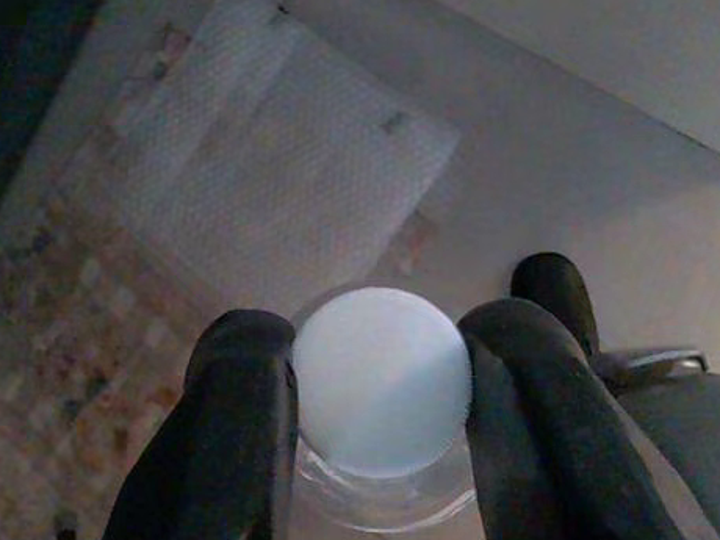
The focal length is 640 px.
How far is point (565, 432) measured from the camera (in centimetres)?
6.6

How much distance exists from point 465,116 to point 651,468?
0.572m

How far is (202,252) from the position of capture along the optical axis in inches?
26.06

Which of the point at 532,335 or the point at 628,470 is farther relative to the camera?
the point at 532,335

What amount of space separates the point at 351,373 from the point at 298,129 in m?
0.568

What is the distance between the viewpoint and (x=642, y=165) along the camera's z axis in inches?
22.83

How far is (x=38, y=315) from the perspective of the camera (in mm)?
716

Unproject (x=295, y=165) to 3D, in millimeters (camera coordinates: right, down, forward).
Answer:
(-65, -103, 636)

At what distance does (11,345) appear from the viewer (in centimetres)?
72.6

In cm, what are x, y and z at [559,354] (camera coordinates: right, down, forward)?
(2.5, 1.1, 8.0)

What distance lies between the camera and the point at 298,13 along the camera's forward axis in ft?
2.099

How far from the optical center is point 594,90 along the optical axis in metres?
0.585

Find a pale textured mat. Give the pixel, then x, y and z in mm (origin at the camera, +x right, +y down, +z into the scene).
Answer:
(282, 177), at (-78, -92, 639)

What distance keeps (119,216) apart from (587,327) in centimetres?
49.0

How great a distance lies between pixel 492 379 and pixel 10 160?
74.8cm

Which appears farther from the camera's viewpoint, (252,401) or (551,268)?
(551,268)

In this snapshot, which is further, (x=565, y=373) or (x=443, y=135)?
(x=443, y=135)

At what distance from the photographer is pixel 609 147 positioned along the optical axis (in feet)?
1.916

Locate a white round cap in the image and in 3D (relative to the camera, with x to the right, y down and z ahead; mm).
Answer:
(382, 379), at (3, 16, 92)
